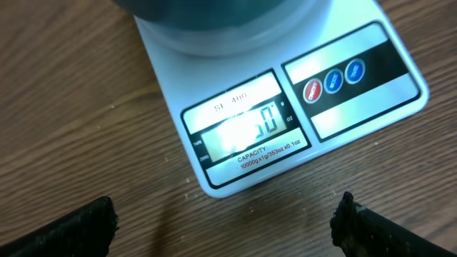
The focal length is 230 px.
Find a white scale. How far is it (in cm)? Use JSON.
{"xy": [272, 103], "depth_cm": 14.7}
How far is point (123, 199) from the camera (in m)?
0.167
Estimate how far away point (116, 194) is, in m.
0.169
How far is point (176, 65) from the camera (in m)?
0.160
